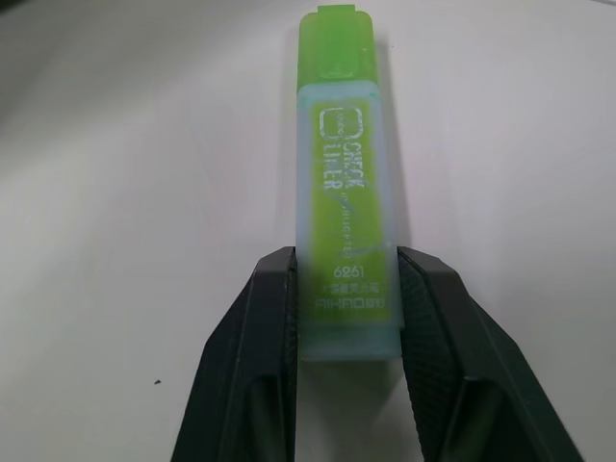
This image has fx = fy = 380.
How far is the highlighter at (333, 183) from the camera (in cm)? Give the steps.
True size ≈ 2.2 cm
Edges: (296, 184), (385, 182)
Size in pixels = √((385 − 296)² + (184 − 182)²) = 89 px
Distance from the camera = focal length × true size / size in pixels = 380 × 2.2 / 89 = 9.4 cm
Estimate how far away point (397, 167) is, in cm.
11.4
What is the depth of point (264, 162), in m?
0.121
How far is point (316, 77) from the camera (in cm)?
10.6
